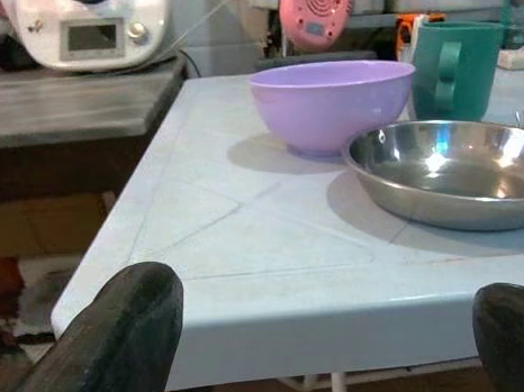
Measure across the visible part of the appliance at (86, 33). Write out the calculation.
True span ~ 27.5 cm
Edge pixels: (18, 33), (171, 33)
Span in the image = 171 - 18 = 153 px
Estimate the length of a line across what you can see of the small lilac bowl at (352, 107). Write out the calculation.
True span ~ 12.0 cm
Edge pixels: (258, 113), (405, 104)
Span in the image = sqrt((405 - 258)**2 + (113 - 104)**2) = 147 px
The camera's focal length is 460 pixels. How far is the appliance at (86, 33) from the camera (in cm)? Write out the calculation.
Depth = focal length * true span / span in the image = 460 * 27.5 / 153 = 82.7 cm
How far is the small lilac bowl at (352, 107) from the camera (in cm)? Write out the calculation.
Depth = focal length * true span / span in the image = 460 * 12.0 / 147 = 37.6 cm
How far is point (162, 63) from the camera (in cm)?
93.9
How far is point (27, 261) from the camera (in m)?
1.08
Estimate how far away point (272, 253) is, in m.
0.26
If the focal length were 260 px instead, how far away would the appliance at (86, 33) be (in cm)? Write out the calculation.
Depth = focal length * true span / span in the image = 260 * 27.5 / 153 = 46.7 cm
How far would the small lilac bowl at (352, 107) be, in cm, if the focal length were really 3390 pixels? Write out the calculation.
Depth = focal length * true span / span in the image = 3390 * 12.0 / 147 = 276.7 cm
